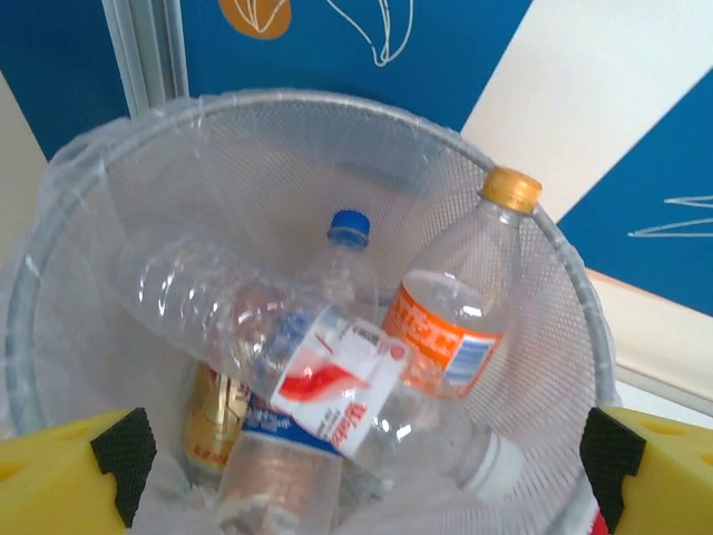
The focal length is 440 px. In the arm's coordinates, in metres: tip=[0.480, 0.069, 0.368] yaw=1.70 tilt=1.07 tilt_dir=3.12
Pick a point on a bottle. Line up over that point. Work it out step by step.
Bottle: at (449, 309)
Spot straight below the gripper: (285, 509)
Gap right in the image: about 0.078 m
Gap up in the image: about 0.096 m
Image right, in the arm's axes = (cos(yaw), sin(yaw)) = (cos(1.70), sin(1.70)) = (-0.129, 0.992)
Image up, in the arm's axes = (-sin(yaw), cos(yaw)) = (-0.992, -0.129)
Move = gap right * image right + gap up * image up = 0.078 * (-0.129, 0.992) + 0.096 * (-0.992, -0.129) = (-0.105, 0.065) m
Goal = tip + move = (0.480, 0.069) + (-0.105, 0.065) = (0.375, 0.134) m
Distance to move = sqrt((-0.105)^2 + 0.065^2) = 0.123 m
Lined up before the move (within 0.02 m)? 0.123 >= 0.02, so no
